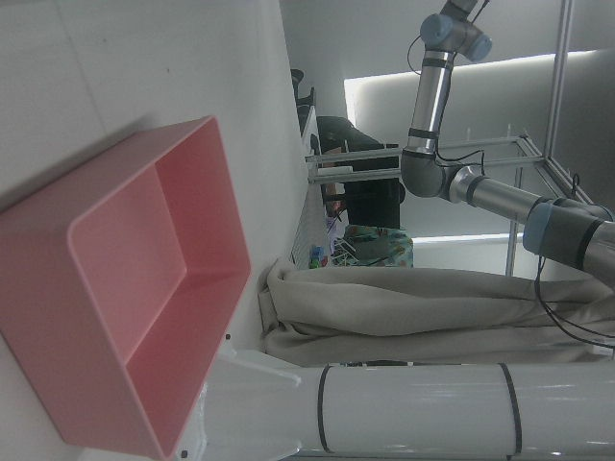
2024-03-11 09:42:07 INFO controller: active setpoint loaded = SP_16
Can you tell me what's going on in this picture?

An open pink box sits on a pale surface close to the camera, next to a white cylindrical part with dark bands. Behind it there is a jointed robot arm with cables, a metal frame and a draped greyish cloth. Some darker clutter is visible further back in the room.

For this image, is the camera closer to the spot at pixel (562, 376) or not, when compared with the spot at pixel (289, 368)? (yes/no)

Yes.

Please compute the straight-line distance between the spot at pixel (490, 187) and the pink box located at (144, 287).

38.5 in.

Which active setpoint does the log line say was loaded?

SP_16

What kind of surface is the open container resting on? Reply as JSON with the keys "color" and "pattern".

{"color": "pale grey or white", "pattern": "plain"}

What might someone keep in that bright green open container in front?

The open container in front is pink, not green.

